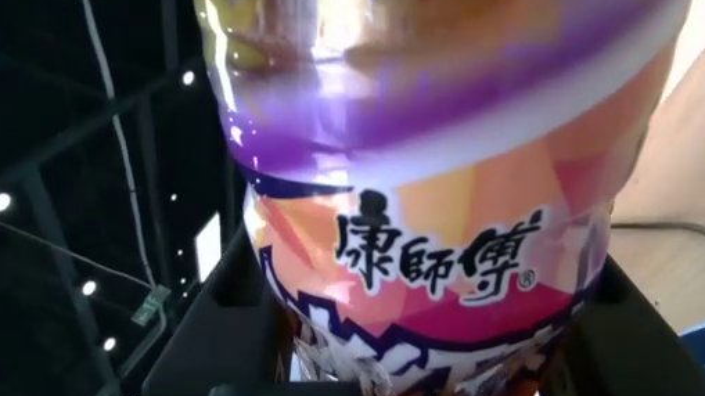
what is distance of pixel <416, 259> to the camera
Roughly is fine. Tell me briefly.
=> Depth: 6 centimeters.
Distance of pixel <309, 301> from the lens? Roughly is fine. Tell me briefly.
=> That's 7 centimeters.
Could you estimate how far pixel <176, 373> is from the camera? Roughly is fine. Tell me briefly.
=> About 7 centimeters from the camera.
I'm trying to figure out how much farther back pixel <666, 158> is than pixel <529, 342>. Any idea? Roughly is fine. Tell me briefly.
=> Estimated 30 centimeters.
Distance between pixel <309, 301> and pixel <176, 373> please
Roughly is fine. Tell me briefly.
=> Roughly 2 centimeters in a straight line.
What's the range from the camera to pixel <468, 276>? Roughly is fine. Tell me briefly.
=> Its depth is about 6 centimeters.
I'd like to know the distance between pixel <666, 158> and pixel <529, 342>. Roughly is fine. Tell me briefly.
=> Approximately 38 centimeters.
